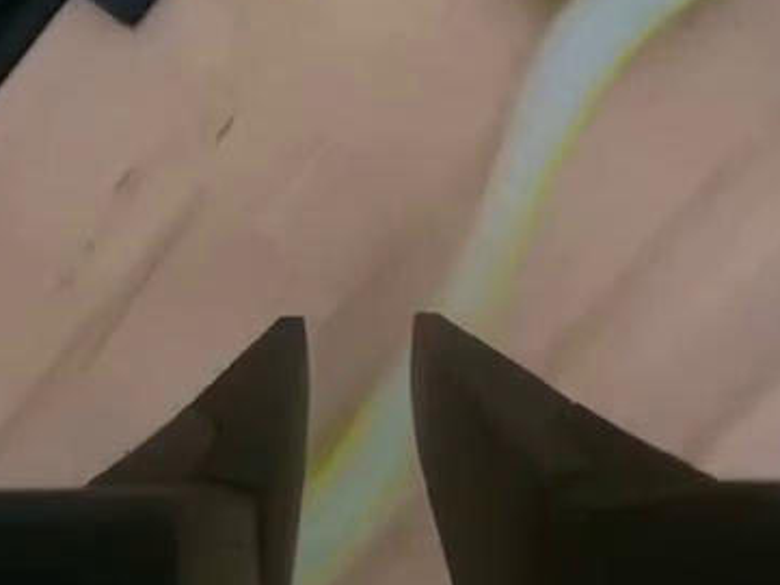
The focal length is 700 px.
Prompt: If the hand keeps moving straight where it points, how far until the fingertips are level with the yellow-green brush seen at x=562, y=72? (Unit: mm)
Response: It's 57 millimetres.

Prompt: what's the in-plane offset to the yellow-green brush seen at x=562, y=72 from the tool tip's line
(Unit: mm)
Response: Move 47 millimetres to the right and 34 millimetres up to align with the yellow-green brush seen at x=562, y=72.

